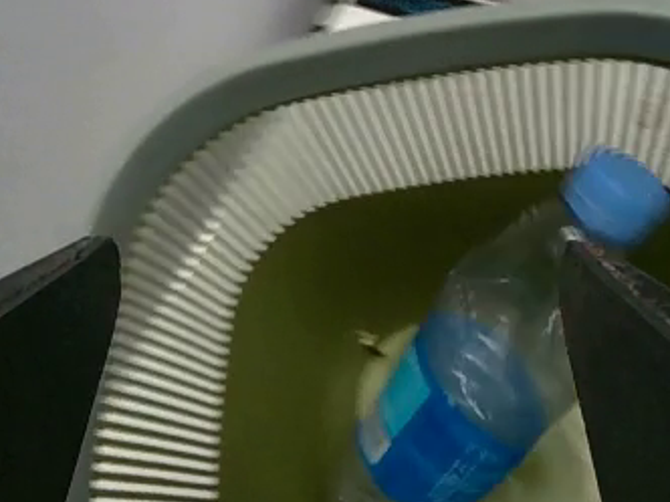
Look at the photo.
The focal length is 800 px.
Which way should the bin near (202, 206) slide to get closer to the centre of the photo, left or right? right
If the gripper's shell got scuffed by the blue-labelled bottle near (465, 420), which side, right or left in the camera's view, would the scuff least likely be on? left
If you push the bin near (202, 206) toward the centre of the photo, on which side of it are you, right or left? left
